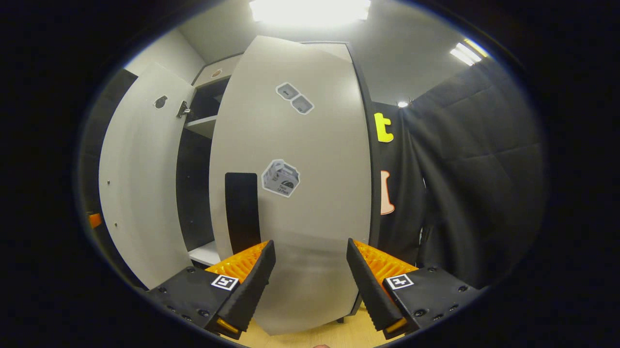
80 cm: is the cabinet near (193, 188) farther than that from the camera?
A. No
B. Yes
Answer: A
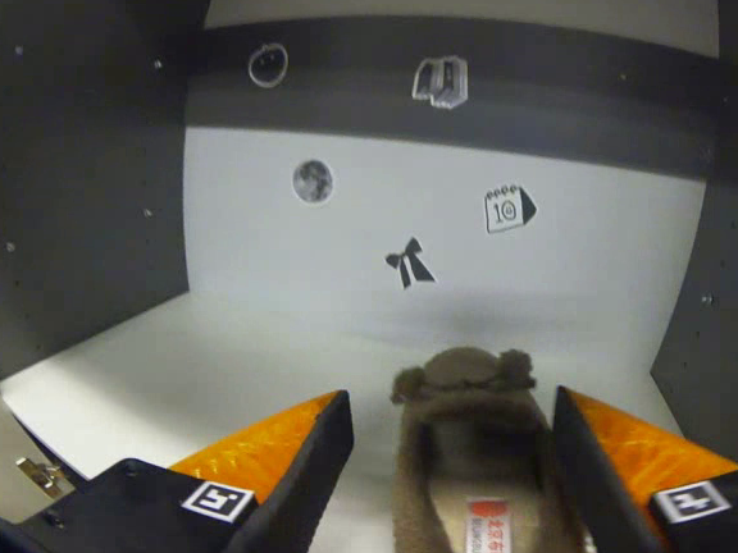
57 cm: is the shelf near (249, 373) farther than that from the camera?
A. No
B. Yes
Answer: A
